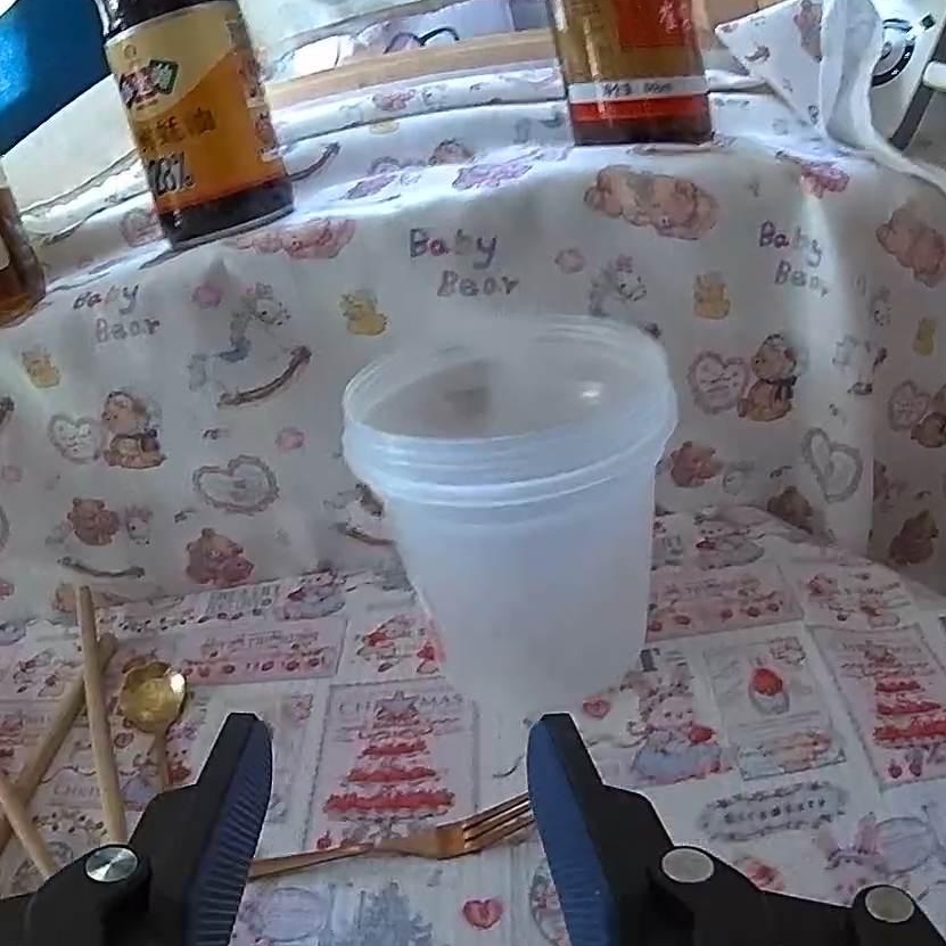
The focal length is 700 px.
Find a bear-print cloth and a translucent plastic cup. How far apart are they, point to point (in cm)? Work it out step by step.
Bear-print cloth: pixel (814, 720), depth ≈ 19.1 cm
Translucent plastic cup: pixel (511, 447), depth ≈ 16.1 cm
Gap across the image ≈ 13.2 cm
Depth gap = 19.1 - 16.1 = 3.0 cm
Straight-line distance = sqrt(gap across the image^2 + depth gap^2) = sqrt(13.2^2 + 3.0^2) = 13.5 cm
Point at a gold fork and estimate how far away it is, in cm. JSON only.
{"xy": [499, 823], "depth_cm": 18.9}
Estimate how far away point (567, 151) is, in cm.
24.6
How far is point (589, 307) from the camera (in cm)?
23.9
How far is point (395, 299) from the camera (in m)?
0.239
